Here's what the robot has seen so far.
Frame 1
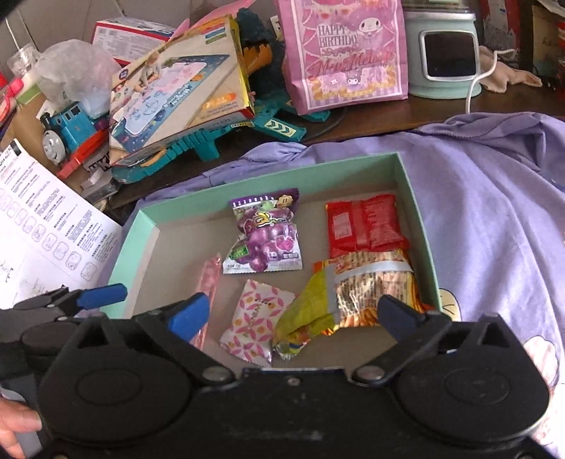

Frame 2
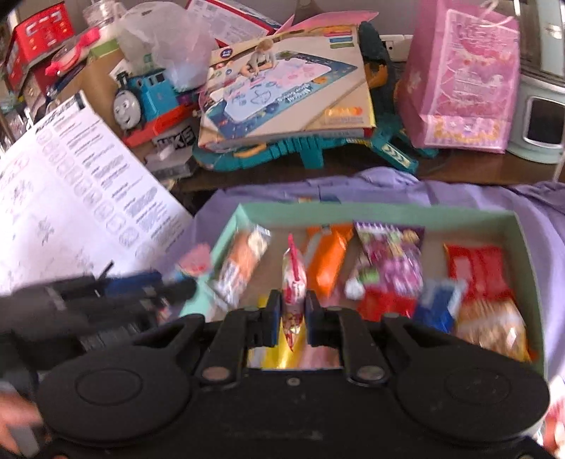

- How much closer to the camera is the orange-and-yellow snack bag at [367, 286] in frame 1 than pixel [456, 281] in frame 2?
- 4.0 centimeters
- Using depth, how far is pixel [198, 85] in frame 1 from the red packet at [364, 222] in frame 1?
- about 35.9 centimeters
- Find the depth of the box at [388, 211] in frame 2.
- about 30.5 centimeters
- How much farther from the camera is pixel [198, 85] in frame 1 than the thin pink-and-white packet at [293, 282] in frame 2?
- 25.5 centimeters
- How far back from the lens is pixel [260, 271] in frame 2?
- about 34.9 centimeters
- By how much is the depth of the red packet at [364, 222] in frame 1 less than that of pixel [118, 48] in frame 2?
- 18.1 centimeters
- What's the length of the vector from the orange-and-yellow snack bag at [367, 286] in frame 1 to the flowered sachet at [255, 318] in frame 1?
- about 11.6 centimeters
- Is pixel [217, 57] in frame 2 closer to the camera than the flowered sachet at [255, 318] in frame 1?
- no
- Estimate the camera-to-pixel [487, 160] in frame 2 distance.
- about 37.7 centimeters
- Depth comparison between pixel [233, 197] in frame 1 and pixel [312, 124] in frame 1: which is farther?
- pixel [312, 124] in frame 1
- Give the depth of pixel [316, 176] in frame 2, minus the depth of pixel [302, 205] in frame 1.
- 12.6 centimeters
